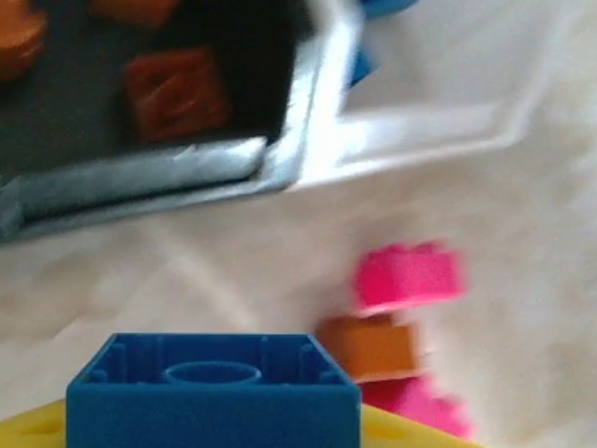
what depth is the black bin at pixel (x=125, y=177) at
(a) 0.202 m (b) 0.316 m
(a)

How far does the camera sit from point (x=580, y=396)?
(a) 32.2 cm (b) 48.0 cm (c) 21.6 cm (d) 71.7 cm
(a)

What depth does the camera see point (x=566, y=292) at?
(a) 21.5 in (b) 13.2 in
(b)

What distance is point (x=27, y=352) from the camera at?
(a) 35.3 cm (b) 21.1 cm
(b)

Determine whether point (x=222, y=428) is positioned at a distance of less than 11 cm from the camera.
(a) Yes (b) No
(a)

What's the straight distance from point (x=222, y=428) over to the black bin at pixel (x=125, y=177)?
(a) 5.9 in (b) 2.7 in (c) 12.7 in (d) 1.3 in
(a)

